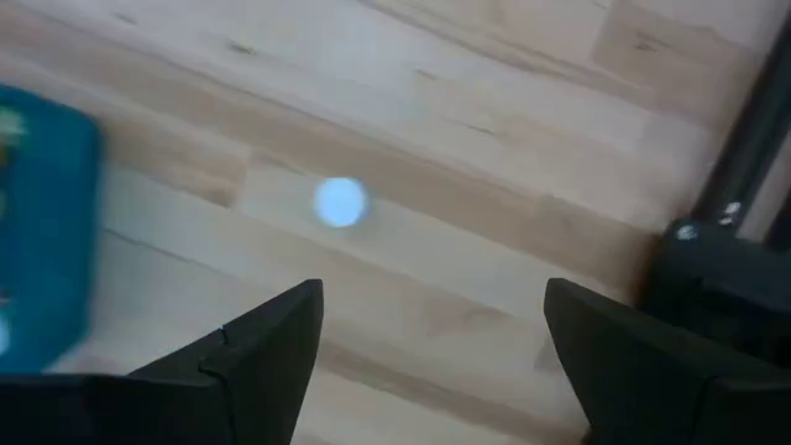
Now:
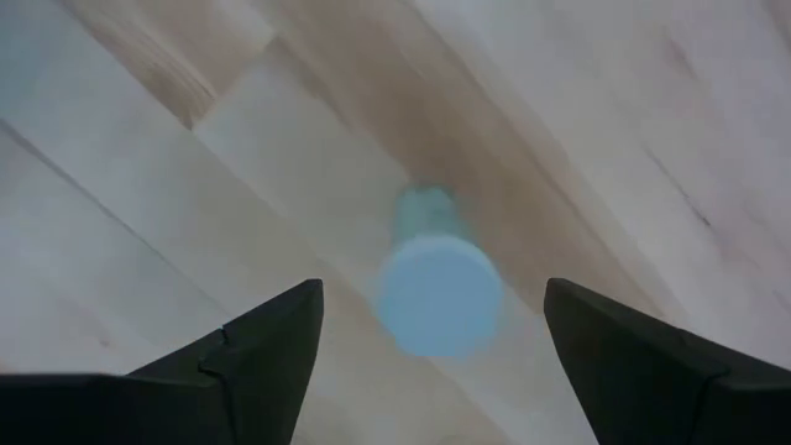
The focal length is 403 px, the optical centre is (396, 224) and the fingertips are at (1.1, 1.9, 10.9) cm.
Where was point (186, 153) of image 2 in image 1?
[237, 222]
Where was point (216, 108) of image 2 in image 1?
[241, 193]
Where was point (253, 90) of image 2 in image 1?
[254, 178]
